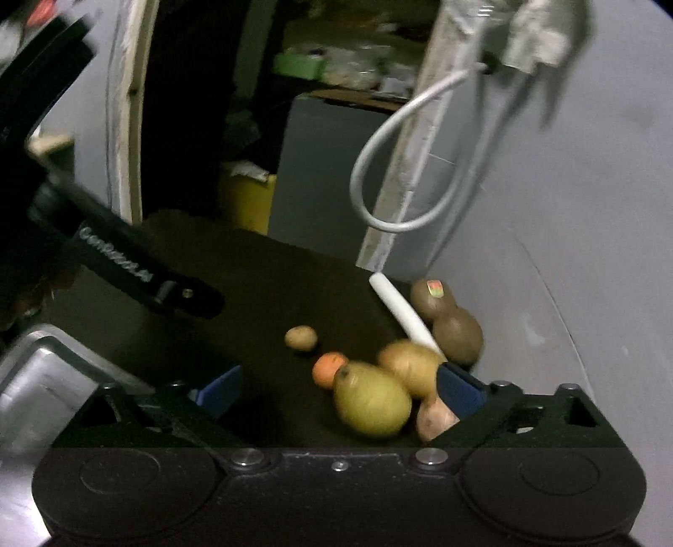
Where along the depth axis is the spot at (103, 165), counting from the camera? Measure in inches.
approx. 26.0 in
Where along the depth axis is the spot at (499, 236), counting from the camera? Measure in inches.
approx. 14.6 in
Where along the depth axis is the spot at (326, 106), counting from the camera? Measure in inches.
approx. 33.9 in
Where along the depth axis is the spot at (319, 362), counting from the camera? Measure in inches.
approx. 10.6 in
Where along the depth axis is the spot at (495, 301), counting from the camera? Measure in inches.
approx. 13.3 in
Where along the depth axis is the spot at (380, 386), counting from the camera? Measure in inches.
approx. 9.0 in
